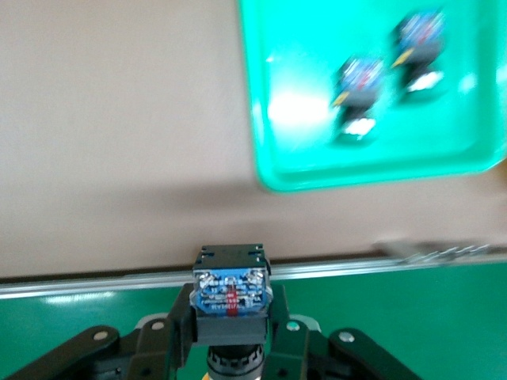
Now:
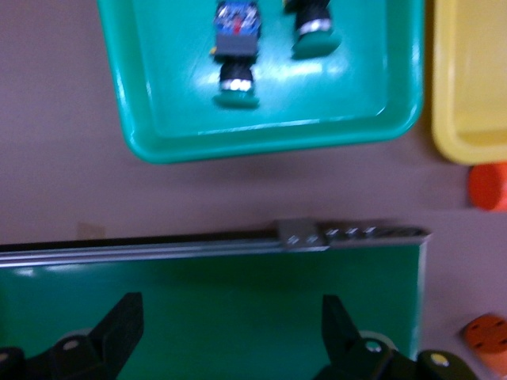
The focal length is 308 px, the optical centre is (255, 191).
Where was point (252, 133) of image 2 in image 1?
[367, 167]
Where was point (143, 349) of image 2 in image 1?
hidden
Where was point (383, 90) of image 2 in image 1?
[472, 131]
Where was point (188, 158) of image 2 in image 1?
[318, 190]
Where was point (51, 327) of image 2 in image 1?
hidden
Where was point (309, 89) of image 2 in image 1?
[412, 131]
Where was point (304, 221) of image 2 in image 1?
[408, 241]
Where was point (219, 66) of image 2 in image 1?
[339, 114]
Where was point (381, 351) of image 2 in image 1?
on the gripper
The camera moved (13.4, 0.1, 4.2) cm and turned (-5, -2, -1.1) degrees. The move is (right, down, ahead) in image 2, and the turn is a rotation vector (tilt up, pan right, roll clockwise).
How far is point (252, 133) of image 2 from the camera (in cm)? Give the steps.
Match in image 1: (367, 167)
Lens distortion: small
With the camera's turn undone = (367, 167) rotated by (5, 2, 1.1) degrees = (381, 142)
Disparity in x = 381 - 252 = 129 px
Pixels from centre = 381 - 255 = 126 px
Depth = (focal length × move right - pixels from centre × move ahead) / disparity = (308 × 13.4 - 126 × 4.2) / 129 = (4127.2 - 529.2) / 129 = 3598 / 129 = 27.9 cm
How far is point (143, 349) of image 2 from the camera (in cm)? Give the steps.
Match in image 1: hidden, so can't triangulate
Estimated depth ≈ 25.6 cm
